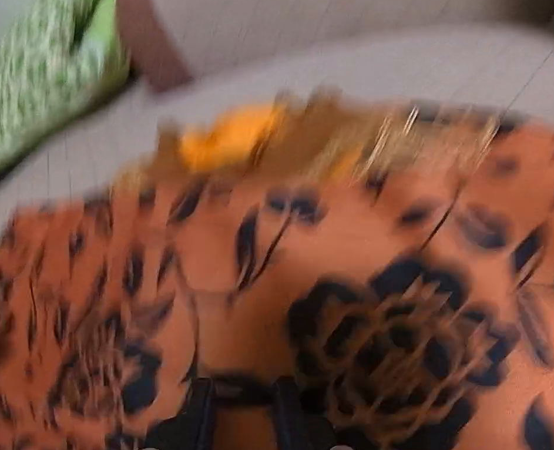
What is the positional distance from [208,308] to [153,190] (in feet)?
0.312

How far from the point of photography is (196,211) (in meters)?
0.175

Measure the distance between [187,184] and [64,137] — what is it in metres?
0.389

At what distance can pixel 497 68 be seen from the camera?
21.0 centimetres

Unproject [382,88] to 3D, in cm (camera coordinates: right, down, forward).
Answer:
(7.5, -9.9, 23.7)

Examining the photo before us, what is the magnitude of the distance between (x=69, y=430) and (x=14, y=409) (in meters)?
0.065

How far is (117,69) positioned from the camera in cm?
42.4

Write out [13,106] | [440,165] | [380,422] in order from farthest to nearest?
[13,106] → [440,165] → [380,422]

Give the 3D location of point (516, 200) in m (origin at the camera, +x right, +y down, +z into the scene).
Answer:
(0.093, -0.014, 0.119)

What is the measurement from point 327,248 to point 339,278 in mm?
14

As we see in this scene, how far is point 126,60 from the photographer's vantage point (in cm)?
43.4

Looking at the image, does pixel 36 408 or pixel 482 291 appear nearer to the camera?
pixel 482 291

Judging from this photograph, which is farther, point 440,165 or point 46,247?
point 46,247

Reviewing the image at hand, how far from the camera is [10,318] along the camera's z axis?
0.198 m

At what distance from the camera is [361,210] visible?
0.471ft

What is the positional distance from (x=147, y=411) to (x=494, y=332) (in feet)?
0.437

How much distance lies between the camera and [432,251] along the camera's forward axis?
12.3 centimetres

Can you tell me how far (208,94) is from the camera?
1.181 ft

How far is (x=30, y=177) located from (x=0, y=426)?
403 millimetres

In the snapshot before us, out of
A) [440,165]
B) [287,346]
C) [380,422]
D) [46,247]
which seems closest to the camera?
[380,422]

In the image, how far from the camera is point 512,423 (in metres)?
0.078

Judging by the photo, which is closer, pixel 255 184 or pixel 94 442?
pixel 94 442

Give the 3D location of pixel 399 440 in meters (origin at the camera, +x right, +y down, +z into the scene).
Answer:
(0.038, 0.062, 0.089)
